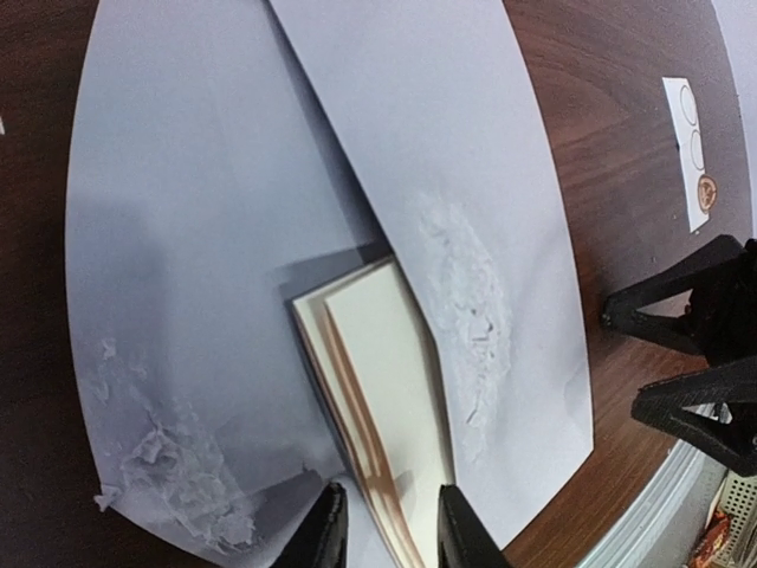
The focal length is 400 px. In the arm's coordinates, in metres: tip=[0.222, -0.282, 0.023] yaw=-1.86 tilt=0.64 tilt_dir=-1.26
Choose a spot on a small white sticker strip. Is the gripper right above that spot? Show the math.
Small white sticker strip: at (679, 94)
Where the gripper would land: (374, 486)
Gap right in the image ≈ 0.261 m
Gap up in the image ≈ 0.197 m
Image right, in the arm's axes = (cos(yaw), sin(yaw)) = (cos(-1.86), sin(-1.86)) = (-0.285, -0.958)
Image up, in the arm's axes = (-sin(yaw), cos(yaw)) = (0.958, -0.285)
Move = gap right * image right + gap up * image up = 0.261 * (-0.285, -0.958) + 0.197 * (0.958, -0.285) = (0.114, -0.306) m
New position = tip + move = (0.222, -0.282) + (0.114, -0.306) = (0.336, -0.588) m
Distance to move = sqrt(0.114^2 + (-0.306)^2) = 0.327 m
Lined up (within 0.02 m)? 0.327 >= 0.02, so no
